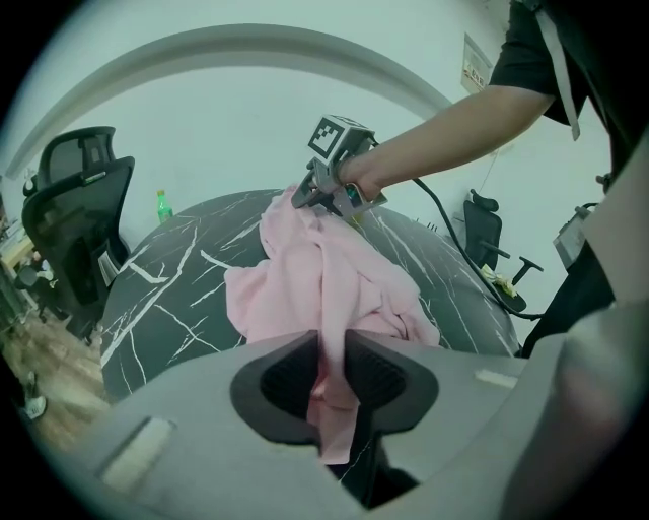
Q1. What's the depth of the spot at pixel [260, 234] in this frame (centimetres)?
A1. About 24.2 centimetres

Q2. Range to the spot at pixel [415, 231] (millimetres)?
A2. About 440 millimetres

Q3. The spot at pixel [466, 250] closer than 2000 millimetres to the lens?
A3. Yes

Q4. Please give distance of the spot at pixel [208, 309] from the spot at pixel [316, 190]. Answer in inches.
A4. About 9.2 inches

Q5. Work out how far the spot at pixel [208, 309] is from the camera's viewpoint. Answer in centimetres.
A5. About 12.9 centimetres

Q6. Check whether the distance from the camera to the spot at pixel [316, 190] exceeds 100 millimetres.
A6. Yes

